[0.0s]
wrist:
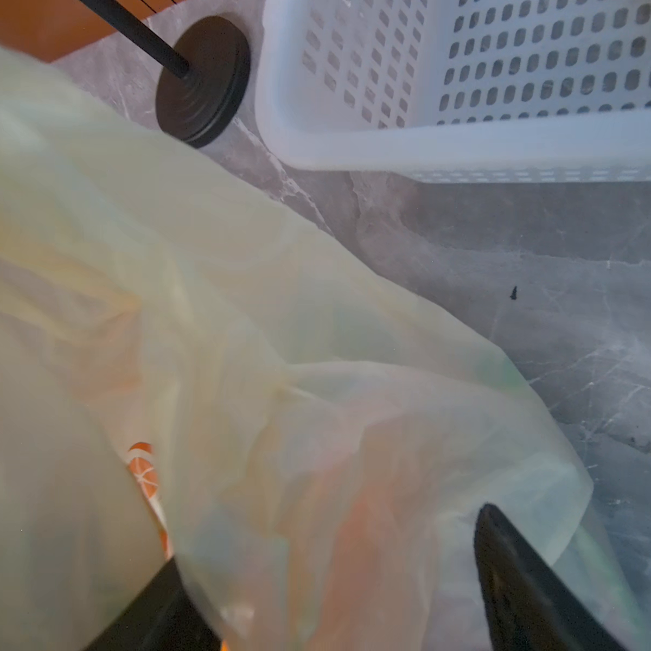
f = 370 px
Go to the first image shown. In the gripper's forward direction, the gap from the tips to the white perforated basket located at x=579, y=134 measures 4.6 cm.
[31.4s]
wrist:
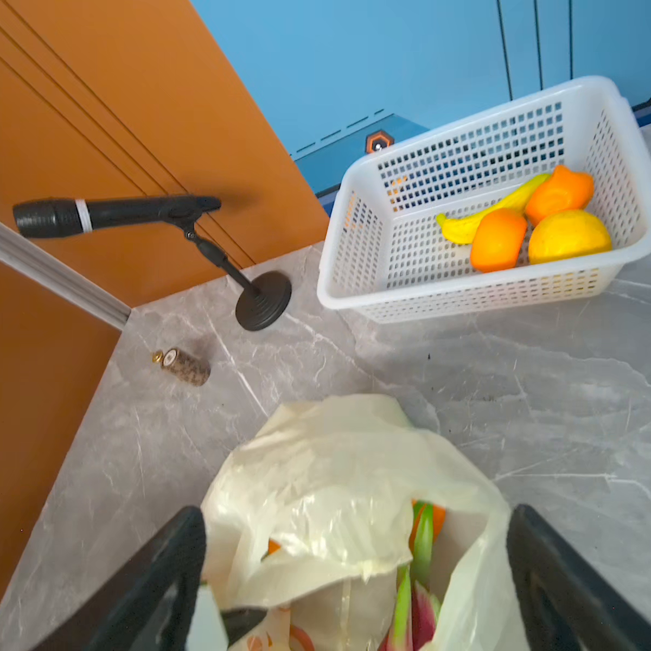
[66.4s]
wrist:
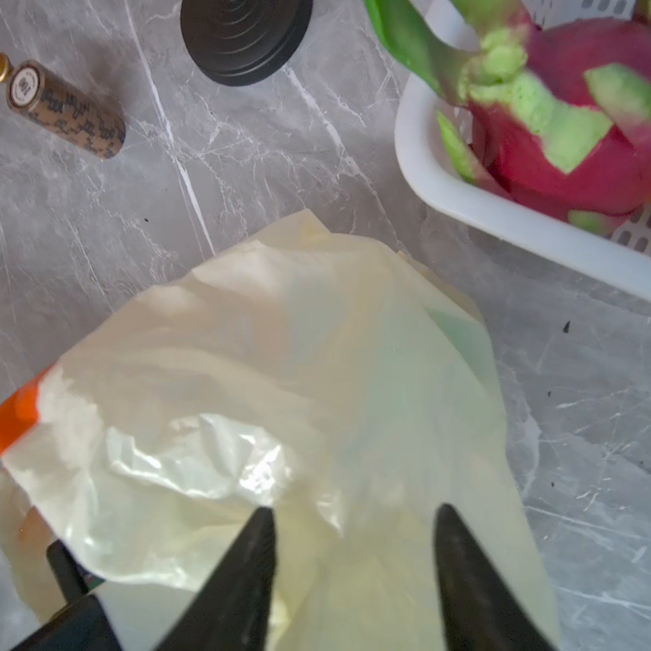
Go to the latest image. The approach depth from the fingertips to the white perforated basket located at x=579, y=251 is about 6.9 cm.
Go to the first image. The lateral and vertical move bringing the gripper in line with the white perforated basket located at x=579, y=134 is 6.2 cm right and 8.4 cm up.
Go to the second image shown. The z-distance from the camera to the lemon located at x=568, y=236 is 36.5 cm.
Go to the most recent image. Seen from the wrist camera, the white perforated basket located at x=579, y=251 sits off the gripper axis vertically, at 4.6 cm up.
